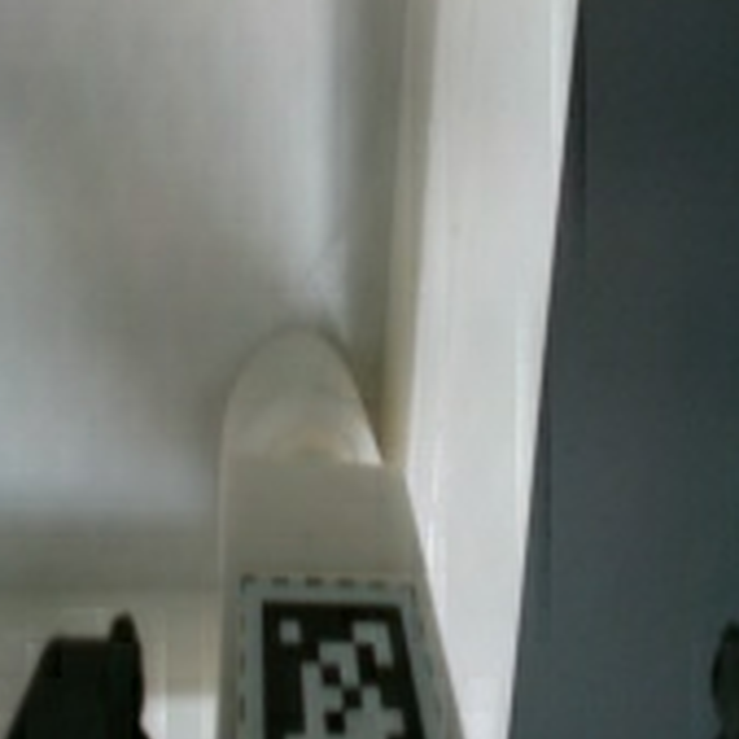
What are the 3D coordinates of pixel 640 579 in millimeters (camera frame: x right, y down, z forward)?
(72, 31, 184)

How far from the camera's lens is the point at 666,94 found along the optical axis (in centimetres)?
16.3

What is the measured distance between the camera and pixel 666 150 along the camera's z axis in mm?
166

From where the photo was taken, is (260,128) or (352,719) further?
(260,128)

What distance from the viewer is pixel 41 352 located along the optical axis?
143 millimetres

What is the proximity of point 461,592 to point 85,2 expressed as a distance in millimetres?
100

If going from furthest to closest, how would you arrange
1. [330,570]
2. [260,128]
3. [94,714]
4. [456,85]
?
[260,128], [456,85], [330,570], [94,714]

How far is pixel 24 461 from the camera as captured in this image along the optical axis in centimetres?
14.6

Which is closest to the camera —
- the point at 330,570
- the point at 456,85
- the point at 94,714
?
the point at 94,714

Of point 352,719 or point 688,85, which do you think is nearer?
point 352,719

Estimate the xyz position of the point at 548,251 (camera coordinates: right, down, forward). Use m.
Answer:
(0.035, -0.013, 0.134)

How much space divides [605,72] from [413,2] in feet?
0.163

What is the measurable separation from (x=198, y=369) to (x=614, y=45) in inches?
4.07

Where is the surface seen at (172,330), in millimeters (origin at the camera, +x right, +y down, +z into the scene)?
(-42, -5, 148)

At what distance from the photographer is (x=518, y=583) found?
0.474 ft

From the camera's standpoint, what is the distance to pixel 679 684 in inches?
7.59

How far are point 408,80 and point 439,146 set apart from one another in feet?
0.068

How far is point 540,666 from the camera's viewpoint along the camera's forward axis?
182 mm

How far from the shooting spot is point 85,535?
5.93 inches

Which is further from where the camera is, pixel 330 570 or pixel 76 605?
pixel 76 605

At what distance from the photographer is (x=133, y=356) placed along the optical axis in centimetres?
14.7

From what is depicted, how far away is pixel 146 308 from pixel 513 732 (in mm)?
111

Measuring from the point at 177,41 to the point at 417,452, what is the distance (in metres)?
0.067
